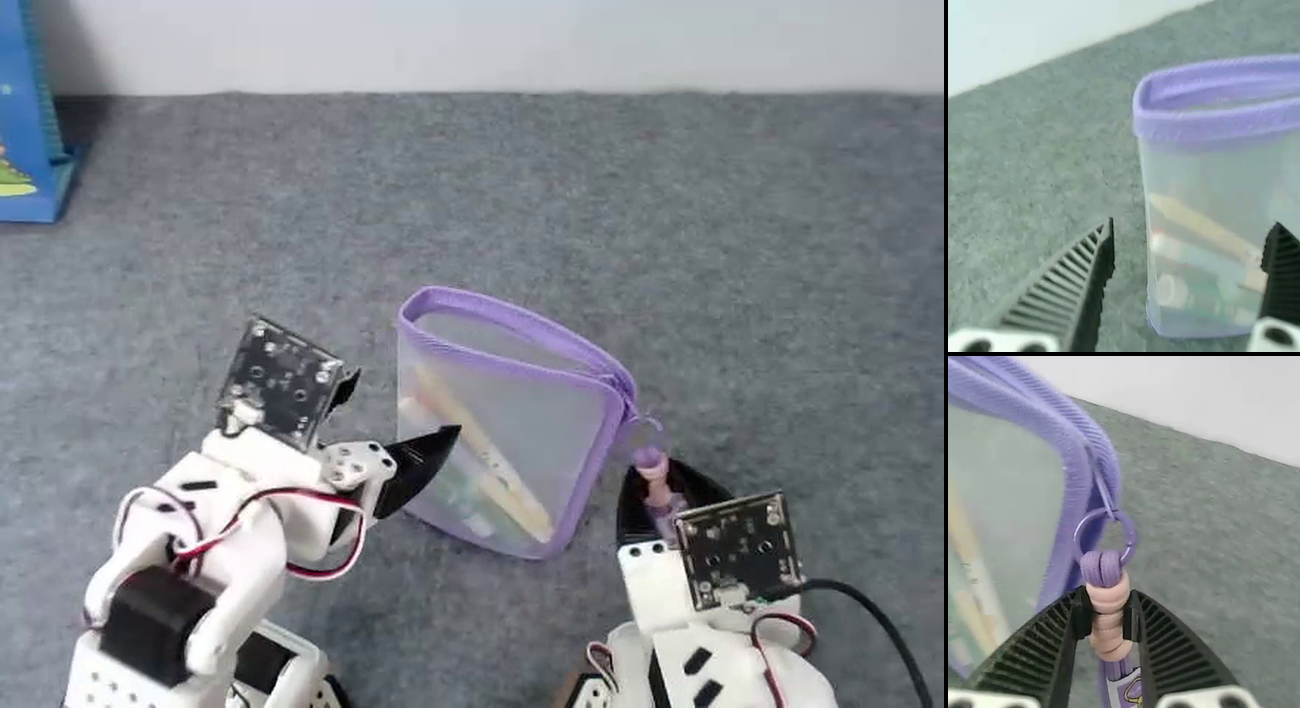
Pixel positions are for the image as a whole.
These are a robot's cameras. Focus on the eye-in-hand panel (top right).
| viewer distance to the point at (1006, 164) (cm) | 38.3 |
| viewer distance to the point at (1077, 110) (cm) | 42.4 |
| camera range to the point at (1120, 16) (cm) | 49.3 |
